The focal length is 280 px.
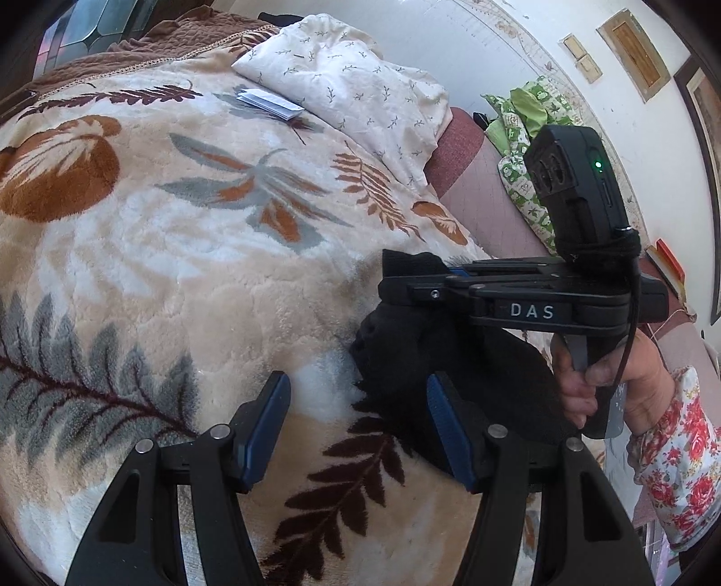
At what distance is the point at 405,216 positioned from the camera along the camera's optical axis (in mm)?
355

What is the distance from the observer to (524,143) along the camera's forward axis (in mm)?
439

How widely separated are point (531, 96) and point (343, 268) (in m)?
0.592

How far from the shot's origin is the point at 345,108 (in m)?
0.340

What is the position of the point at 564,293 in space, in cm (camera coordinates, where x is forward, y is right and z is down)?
(9.3, 8.6, -0.4)

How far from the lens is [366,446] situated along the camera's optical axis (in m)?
0.133

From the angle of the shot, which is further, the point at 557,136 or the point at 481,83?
the point at 481,83

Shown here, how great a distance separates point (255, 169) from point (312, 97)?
230mm

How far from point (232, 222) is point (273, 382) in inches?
4.12

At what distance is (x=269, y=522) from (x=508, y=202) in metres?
0.663

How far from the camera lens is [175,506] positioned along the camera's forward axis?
5.0 centimetres

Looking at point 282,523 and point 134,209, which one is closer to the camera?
point 282,523

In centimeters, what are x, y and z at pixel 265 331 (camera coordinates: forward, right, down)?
(11.4, -4.0, 1.2)

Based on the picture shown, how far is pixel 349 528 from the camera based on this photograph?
101 millimetres

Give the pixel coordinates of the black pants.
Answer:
(433, 361)

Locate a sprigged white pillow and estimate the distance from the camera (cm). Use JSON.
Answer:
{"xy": [347, 77], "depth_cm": 32.7}

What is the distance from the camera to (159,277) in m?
0.106

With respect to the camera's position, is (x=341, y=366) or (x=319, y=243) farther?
(x=319, y=243)

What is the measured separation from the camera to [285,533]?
0.271 ft
